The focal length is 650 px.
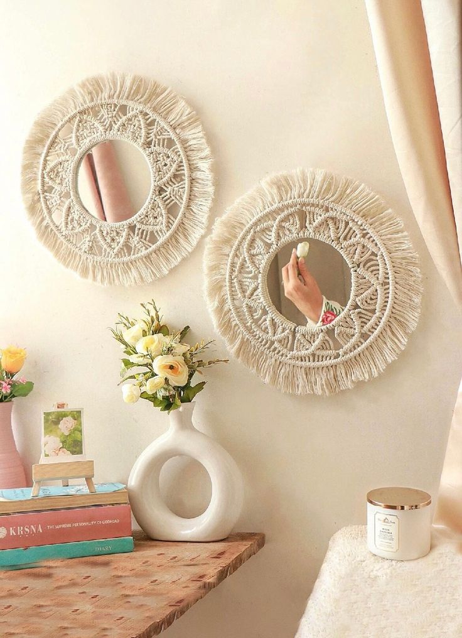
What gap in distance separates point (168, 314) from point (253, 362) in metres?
0.24

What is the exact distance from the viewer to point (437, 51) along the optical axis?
1.12 metres

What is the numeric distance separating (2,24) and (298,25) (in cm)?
76

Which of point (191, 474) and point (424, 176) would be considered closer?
point (424, 176)

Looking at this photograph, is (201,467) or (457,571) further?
(201,467)

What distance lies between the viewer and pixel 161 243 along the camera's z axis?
151 centimetres

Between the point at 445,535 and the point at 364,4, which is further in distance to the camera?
the point at 364,4

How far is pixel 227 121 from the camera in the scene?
1496mm

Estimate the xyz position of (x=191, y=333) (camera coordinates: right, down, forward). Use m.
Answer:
(-0.09, 0.03, 1.53)

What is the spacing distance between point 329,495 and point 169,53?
1080mm

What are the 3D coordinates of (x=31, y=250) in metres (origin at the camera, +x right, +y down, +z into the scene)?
(-0.50, -0.17, 1.65)

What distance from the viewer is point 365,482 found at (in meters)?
1.43

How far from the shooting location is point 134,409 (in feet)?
5.16

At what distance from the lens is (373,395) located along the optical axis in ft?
4.66

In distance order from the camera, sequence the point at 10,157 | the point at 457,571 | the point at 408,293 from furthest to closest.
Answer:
the point at 10,157 > the point at 408,293 > the point at 457,571

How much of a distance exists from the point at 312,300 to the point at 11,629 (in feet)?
2.75

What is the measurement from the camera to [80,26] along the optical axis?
1586 millimetres

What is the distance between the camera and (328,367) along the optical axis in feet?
4.65

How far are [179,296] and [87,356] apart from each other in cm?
28

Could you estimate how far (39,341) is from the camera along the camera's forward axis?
1.64 meters

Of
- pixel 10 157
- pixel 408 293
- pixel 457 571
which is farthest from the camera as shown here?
pixel 10 157

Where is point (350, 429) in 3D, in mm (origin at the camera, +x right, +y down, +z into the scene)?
(263, 243, 1434)

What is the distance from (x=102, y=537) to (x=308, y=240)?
77 cm
